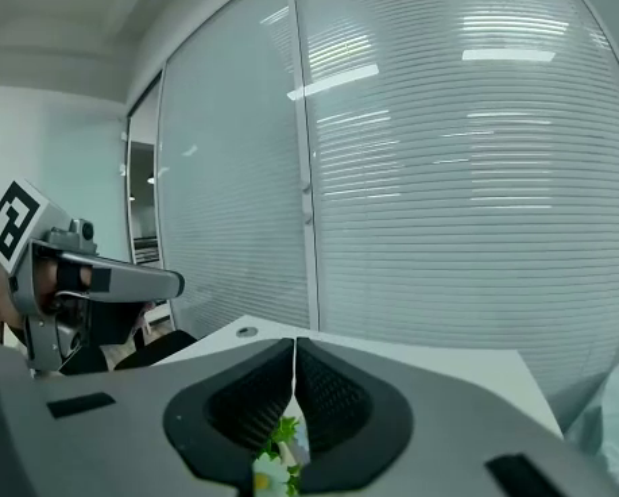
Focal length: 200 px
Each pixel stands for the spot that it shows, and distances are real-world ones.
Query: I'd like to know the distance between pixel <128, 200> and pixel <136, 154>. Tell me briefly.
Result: I'd say 51.1 cm.
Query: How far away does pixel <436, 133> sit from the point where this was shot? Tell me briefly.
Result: 44.4 cm or so.
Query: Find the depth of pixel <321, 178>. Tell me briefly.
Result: 61.3 cm from the camera.
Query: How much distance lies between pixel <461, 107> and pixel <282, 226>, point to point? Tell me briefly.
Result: That's roughly 64.4 cm.
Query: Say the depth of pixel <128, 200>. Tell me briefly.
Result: I'd estimate 161.2 cm.
